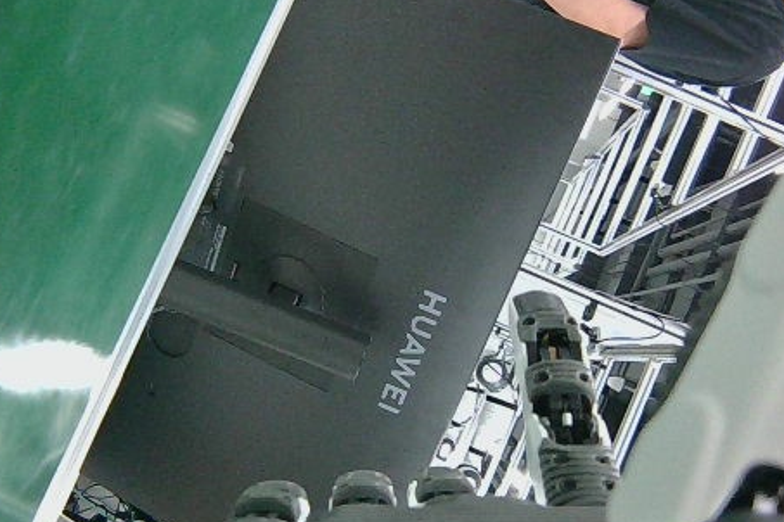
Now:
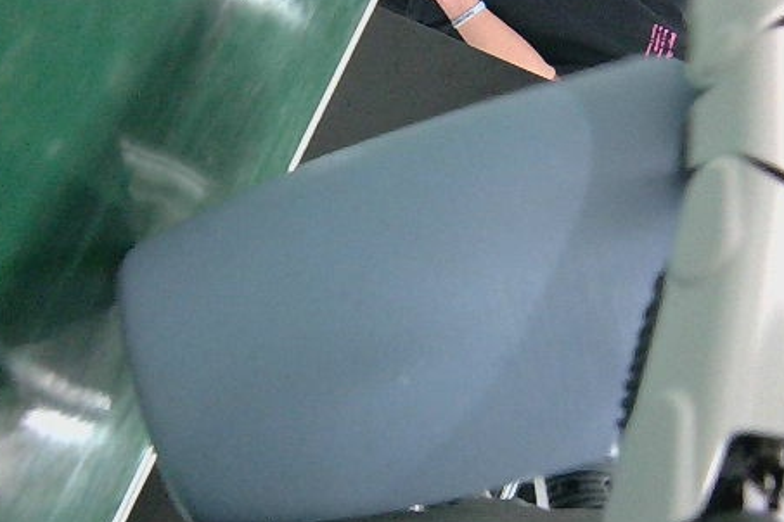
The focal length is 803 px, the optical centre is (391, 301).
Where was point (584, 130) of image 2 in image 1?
moved
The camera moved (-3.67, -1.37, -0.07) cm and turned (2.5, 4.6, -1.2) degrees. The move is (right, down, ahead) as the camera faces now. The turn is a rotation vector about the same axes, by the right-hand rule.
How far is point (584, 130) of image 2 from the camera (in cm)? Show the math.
Same point in image 1: it moved, so can't triangulate
Depth by eye ≈ 9.3 cm
